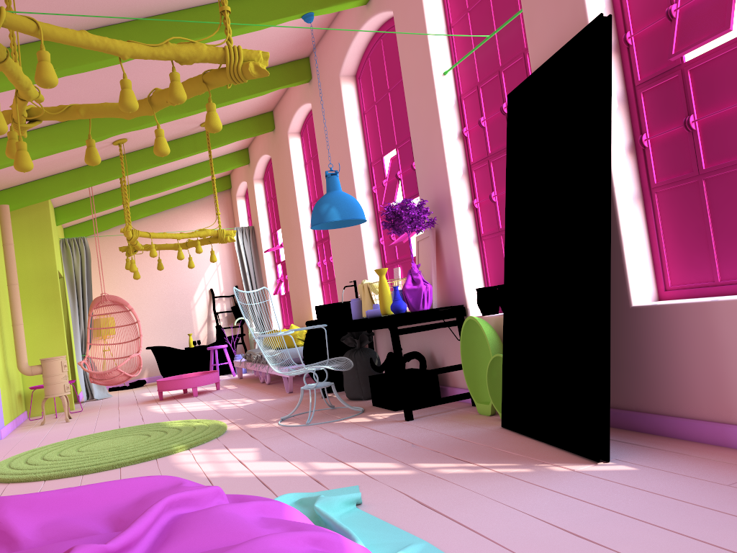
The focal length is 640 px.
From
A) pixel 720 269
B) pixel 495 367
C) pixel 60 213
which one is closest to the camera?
pixel 720 269

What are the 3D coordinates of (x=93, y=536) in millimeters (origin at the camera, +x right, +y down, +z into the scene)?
(-746, 687, 1735)

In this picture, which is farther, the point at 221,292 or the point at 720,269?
the point at 221,292

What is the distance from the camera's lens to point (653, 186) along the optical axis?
11.6 ft

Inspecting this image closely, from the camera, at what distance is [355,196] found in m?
7.14

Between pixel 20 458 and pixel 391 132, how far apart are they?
4536mm

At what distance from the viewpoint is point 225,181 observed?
44.7 ft

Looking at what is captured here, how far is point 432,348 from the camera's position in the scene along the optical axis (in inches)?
229

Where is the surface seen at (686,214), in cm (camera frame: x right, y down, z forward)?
(169, -37, 339)

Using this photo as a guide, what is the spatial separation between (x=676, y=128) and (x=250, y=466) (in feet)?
10.4

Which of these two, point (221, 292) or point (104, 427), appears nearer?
point (104, 427)

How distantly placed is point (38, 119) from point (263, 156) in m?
6.83

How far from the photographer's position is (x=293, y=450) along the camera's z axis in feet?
14.4

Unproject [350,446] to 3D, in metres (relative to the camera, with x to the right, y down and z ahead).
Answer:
(-0.12, 1.08, 4.26)

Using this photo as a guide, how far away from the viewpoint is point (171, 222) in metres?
13.3

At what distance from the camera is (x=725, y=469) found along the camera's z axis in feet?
8.98

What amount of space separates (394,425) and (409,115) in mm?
2738

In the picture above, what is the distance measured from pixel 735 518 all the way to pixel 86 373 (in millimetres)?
10360

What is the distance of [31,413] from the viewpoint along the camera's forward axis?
9.21 m

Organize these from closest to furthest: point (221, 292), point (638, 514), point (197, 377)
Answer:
point (638, 514)
point (197, 377)
point (221, 292)

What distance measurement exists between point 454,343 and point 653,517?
10.3 feet

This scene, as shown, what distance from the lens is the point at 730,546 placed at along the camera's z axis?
2.00m

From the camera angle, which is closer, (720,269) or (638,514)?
(638,514)
